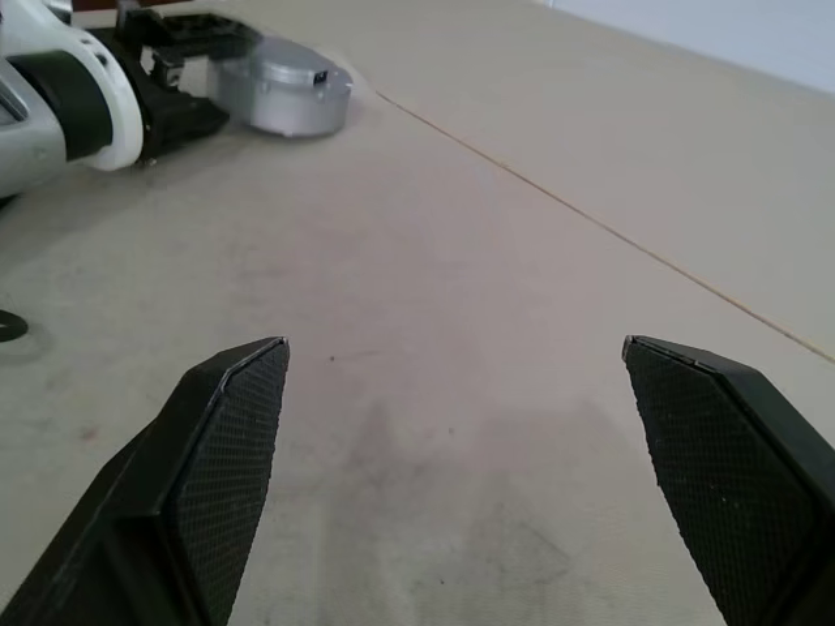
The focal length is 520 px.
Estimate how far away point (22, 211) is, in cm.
24.7
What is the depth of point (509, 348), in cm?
20.5
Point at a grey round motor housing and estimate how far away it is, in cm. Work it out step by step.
Pixel: (285, 90)
Edges: (210, 63), (346, 108)
Span in pixels = sqrt((346 - 210)^2 + (108 - 63)^2) = 143 px
Real span: about 8.1 cm
Distance = focal length * real span / span in pixels = 520 * 8.1 / 143 = 29.5 cm
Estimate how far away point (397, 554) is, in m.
0.147
